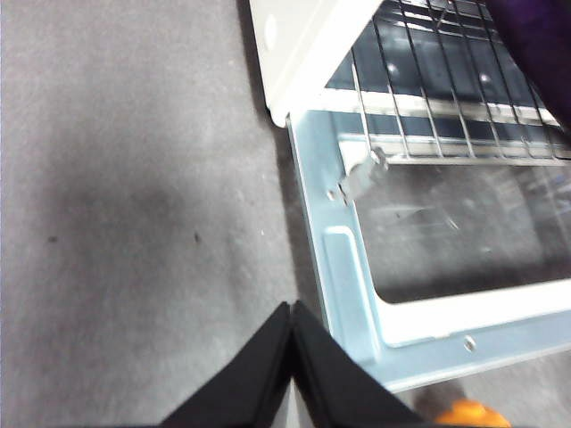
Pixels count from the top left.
The purple eggplant near x=533, y=27 — left of the gripper or not?
no

